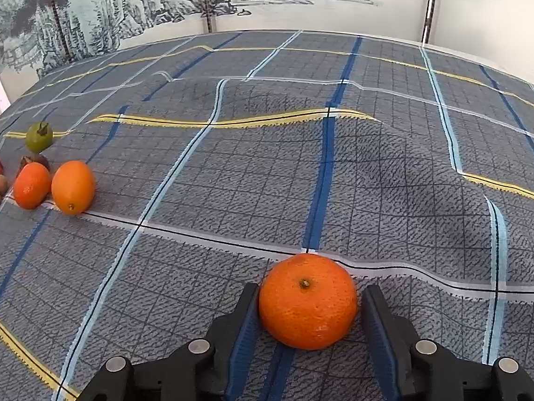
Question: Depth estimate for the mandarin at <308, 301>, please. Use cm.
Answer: 9.9 cm

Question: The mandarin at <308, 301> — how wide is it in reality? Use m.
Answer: 0.038 m

